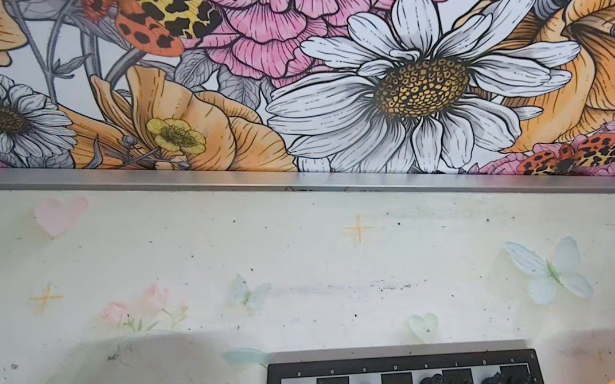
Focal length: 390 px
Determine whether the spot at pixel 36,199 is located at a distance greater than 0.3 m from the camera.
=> Yep
